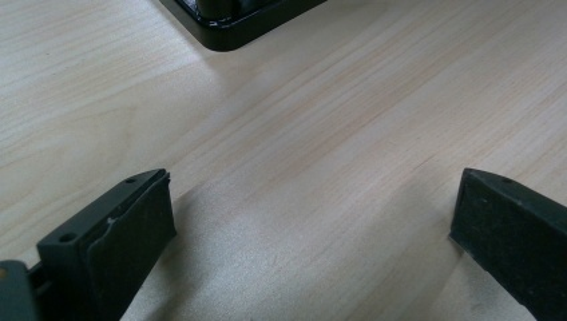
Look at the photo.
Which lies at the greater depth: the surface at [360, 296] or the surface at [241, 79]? the surface at [241, 79]
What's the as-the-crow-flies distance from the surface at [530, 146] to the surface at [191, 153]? about 5.2 inches
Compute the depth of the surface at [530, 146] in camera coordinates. about 4.4 inches
